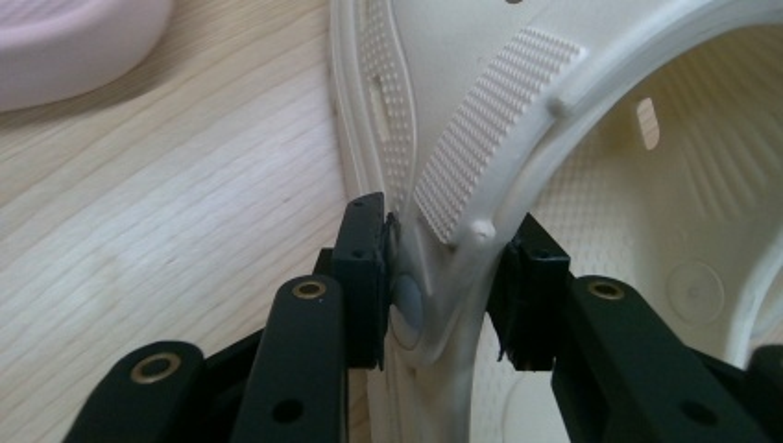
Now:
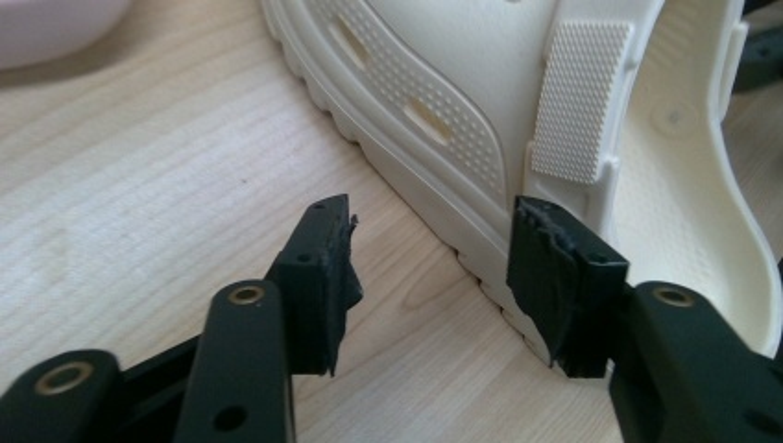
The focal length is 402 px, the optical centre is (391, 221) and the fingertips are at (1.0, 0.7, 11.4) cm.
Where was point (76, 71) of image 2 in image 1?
[122, 95]
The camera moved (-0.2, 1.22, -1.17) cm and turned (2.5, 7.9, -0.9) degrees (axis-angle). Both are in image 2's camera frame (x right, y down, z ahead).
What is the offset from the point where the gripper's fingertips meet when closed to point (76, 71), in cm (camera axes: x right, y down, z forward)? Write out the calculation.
Same point in image 1: (122, 95)
Lens distortion: small
Corrected for the turn = (122, 95) rotated by (-2.5, -7.9, 0.9) degrees = (40, 96)
Shift in x = 40 - 76 = -36 px
Pixels from centre = 40 - 391 = -351 px
Depth = (focal length * move right - pixels from centre * move ahead) / shift = (402 * (-0.2) - (-351) * (-1.17)) / (-36) = (-80.4 - 410.67) / (-36) = -491.07 / (-36) = 13.6 cm
Right of the camera: about -10.8 cm
Down from the camera: about -5.2 cm
From the fingertips = (right, down, depth) - fingertips = (-10.8, -5.2, 13.6) - (1.0, 0.7, 11.4) = (-11.8, -5.9, 2.2) cm
Between the fingers? no
